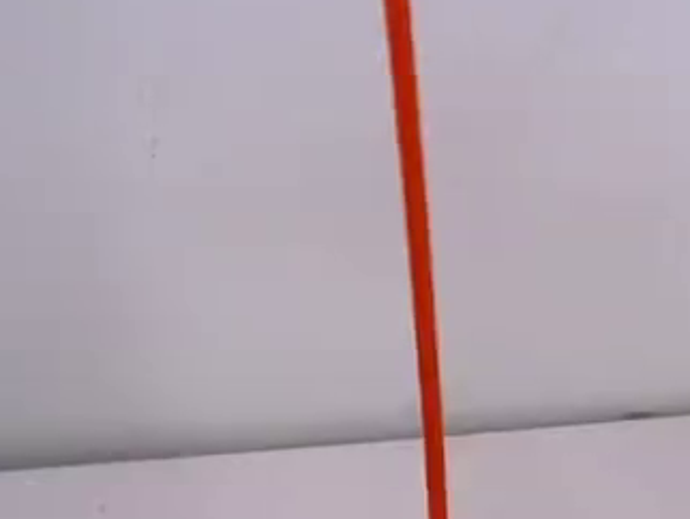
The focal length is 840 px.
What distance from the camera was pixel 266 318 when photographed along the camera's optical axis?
1.711ft

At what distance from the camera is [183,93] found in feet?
1.403

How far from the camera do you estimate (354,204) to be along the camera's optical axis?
499 mm

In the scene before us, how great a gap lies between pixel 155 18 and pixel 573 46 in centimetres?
23.9

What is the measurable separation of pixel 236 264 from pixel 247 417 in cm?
12.0

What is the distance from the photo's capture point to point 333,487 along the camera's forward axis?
54.4cm

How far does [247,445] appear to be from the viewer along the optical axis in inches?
22.52

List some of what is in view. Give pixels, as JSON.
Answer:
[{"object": "cable tie", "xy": [414, 196]}]

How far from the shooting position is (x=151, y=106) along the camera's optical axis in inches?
16.76

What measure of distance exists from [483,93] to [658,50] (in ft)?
0.407

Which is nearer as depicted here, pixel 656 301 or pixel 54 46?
pixel 54 46

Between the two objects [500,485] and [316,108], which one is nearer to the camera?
[316,108]

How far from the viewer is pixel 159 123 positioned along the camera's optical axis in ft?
1.416

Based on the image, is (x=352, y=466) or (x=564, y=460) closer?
(x=352, y=466)

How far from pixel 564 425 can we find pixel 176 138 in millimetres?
403

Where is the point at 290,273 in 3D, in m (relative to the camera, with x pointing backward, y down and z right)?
(-0.508, 0.009, -0.031)

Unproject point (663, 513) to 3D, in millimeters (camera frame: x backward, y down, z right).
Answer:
(-610, 193, 242)

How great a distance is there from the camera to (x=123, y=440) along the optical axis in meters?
0.532
